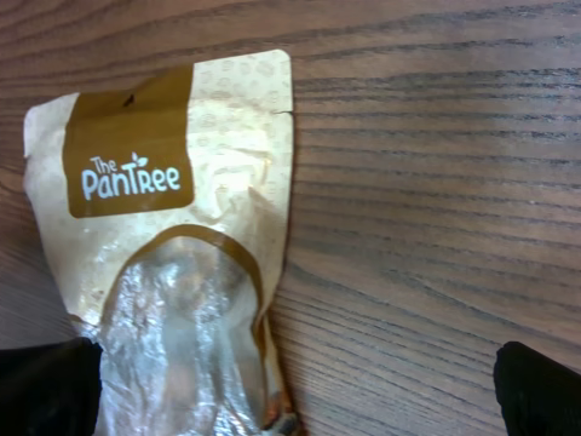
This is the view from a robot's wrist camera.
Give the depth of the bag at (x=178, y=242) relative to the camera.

Roughly 16.6 centimeters.

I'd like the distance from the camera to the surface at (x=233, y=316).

Roughly 16.0 centimeters.

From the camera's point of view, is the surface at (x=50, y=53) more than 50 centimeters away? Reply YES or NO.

NO.

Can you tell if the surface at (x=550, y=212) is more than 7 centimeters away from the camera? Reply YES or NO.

YES.

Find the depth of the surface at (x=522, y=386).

Roughly 8.2 centimeters.

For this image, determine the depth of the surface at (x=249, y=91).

Roughly 17.3 centimeters.

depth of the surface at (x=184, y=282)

Roughly 16.0 centimeters.

